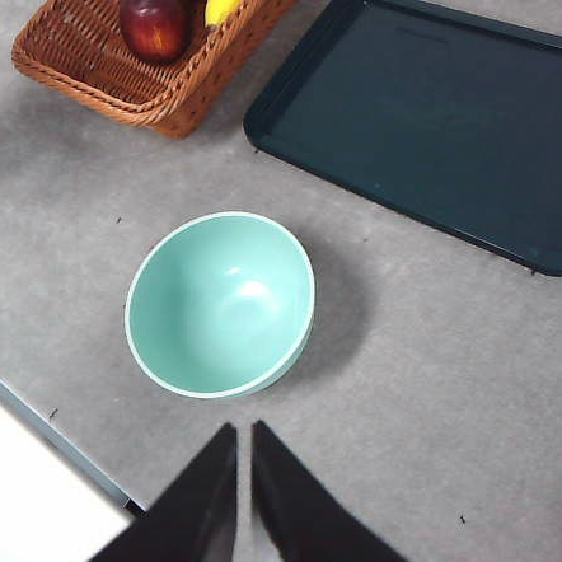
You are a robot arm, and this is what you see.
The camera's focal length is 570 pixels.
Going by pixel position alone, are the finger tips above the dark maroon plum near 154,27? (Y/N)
N
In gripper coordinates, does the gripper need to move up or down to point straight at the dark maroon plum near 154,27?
Up
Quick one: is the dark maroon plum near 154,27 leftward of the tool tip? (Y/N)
Y
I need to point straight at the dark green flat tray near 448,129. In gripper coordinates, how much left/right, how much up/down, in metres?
Right 0.142 m; up 0.041 m
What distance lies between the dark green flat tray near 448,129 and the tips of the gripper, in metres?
~0.342 m
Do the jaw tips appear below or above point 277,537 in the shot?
Above
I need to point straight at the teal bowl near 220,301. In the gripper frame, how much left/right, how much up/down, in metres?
Left 0.015 m; down 0.072 m
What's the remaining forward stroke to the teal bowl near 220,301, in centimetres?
~27.1 cm
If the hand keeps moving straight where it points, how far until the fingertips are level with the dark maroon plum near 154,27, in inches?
~16.3 in
